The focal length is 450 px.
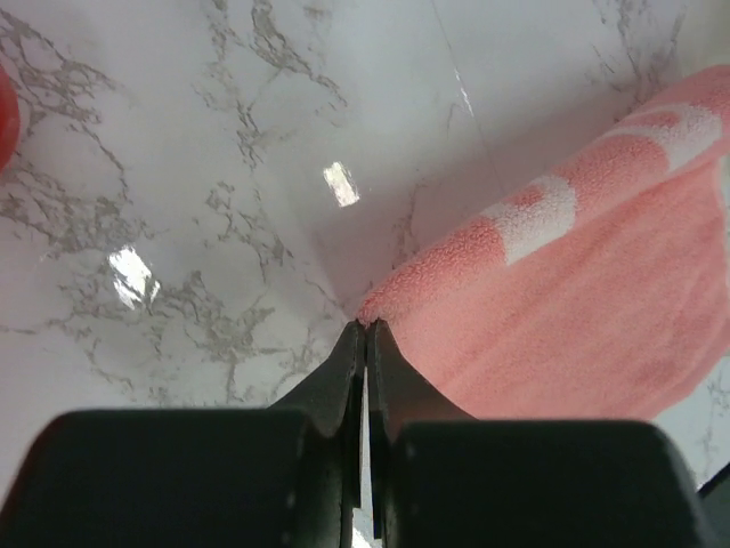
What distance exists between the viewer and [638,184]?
18.4cm

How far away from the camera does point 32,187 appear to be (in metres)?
0.155

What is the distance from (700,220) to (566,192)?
0.168m

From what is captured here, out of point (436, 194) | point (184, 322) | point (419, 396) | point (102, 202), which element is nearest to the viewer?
point (419, 396)

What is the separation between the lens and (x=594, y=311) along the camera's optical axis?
0.852ft

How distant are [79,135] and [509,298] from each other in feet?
0.661

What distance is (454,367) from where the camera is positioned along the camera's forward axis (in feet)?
0.762

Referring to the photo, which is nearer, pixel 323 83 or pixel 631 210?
pixel 323 83

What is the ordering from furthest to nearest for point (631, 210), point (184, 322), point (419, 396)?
point (631, 210) > point (184, 322) > point (419, 396)

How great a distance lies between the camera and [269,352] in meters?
0.202

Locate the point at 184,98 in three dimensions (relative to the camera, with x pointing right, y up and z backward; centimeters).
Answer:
(-7.0, 6.6, -16.5)

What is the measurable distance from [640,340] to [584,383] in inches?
1.89

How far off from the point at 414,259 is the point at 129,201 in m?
0.109

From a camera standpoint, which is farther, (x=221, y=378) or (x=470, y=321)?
(x=470, y=321)

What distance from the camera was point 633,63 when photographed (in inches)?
9.30

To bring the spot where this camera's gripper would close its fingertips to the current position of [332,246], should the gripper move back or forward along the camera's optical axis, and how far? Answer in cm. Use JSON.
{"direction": "forward", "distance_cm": 5.1}

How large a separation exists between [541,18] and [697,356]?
248mm

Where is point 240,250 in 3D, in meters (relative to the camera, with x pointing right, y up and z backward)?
(-0.055, 0.010, -0.186)

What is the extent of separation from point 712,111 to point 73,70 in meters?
0.255

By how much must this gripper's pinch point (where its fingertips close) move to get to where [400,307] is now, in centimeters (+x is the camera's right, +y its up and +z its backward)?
(1.2, 0.8, -0.2)

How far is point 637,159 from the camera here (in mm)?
181

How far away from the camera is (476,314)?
22.8 centimetres

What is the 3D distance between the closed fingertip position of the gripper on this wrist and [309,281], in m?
0.060

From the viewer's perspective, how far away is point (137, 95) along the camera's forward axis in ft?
0.524

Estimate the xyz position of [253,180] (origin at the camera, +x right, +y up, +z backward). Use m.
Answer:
(-0.048, 0.038, -0.181)

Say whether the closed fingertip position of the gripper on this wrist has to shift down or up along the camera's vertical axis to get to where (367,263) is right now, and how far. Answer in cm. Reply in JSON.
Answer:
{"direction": "up", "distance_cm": 2.4}

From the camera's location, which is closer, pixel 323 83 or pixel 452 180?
pixel 323 83
